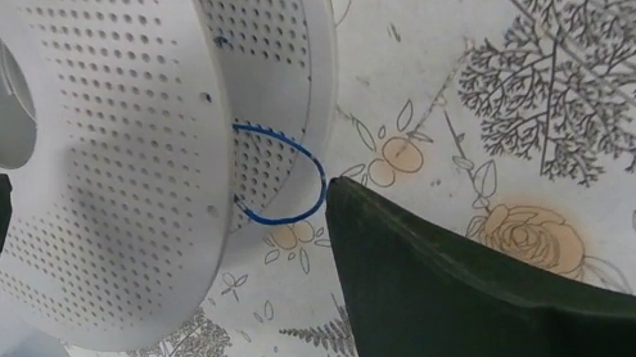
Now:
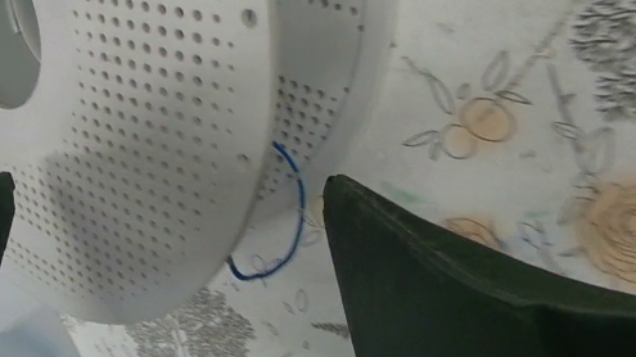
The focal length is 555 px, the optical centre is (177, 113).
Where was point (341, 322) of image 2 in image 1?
[303, 327]
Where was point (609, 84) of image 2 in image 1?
[489, 126]
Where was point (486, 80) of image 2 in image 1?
[399, 123]
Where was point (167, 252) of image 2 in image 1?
[144, 283]
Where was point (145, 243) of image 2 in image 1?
[125, 276]
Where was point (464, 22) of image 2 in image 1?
[377, 76]
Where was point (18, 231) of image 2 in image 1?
[16, 268]
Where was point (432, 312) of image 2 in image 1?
on the gripper
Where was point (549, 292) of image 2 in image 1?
on the gripper
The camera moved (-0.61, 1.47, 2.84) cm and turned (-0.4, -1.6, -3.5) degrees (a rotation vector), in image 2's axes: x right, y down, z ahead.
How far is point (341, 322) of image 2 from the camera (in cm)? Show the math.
Match in image 1: (303, 327)
Lens distortion: small
Without the rotation = (303, 327) rotated by (0.4, 1.6, 3.5) degrees = (306, 332)
Shift in x = 306 − 341 = -35 px
Pixels from centre = 306 − 177 = 129 px
Depth = (focal length × move right − pixels from centre × move ahead) / shift = (555 × (-0.61) − 129 × 2.84) / (-35) = (-338.55 − 366.36) / (-35) = -704.91 / (-35) = 20.1 cm
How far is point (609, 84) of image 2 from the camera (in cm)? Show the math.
Match in image 1: (489, 126)
Lens distortion: too large to triangulate
Depth ≈ 12.4 cm
